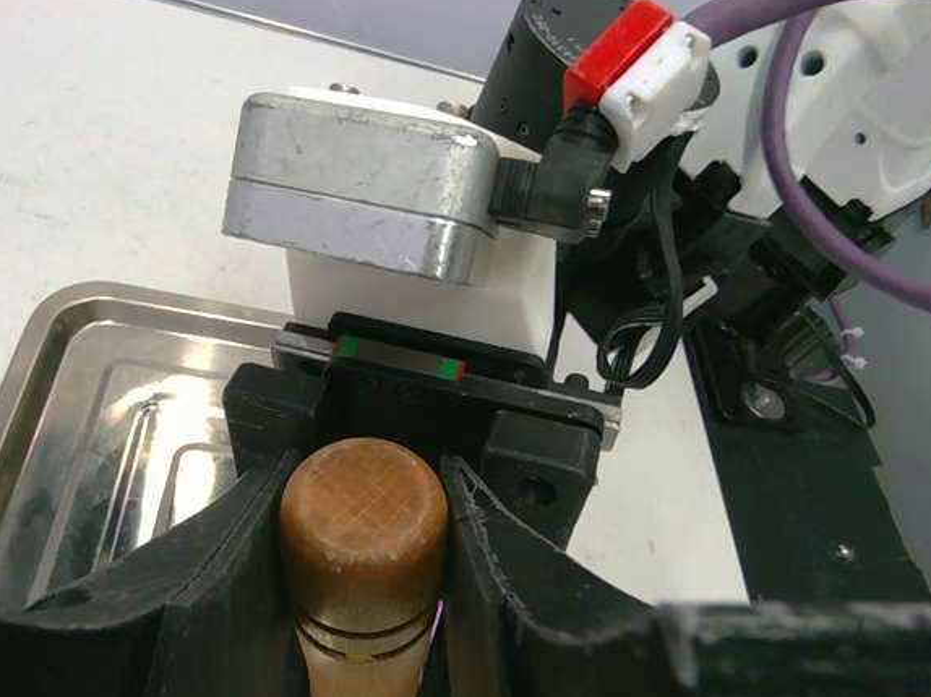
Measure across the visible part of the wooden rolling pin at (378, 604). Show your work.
Real size ≈ 2.2 cm
Edges: (294, 604), (435, 604)
Size in the image = 435 - 294 = 141 px
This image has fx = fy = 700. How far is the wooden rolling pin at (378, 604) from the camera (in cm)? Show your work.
Distance from the camera = focal length × real size / size in the image = 700 × 2.2 / 141 = 10.9 cm
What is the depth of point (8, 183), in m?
0.420
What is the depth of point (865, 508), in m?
0.451
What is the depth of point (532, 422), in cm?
14.4
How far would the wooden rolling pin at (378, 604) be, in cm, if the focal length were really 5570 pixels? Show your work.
Distance from the camera = focal length × real size / size in the image = 5570 × 2.2 / 141 = 86.9 cm
